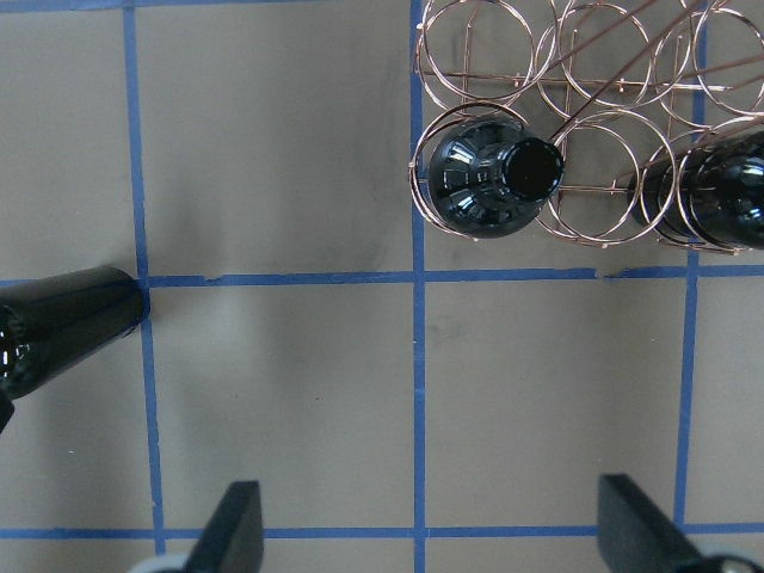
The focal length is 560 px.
1. Would a move to the left bring the gripper in line with the bottle seen at column 494, row 173? Reply YES or NO.
NO
2. What's the z-distance of the bottle seen at column 494, row 173 from the camera? Tell me briefly.
That's 9.5 inches.
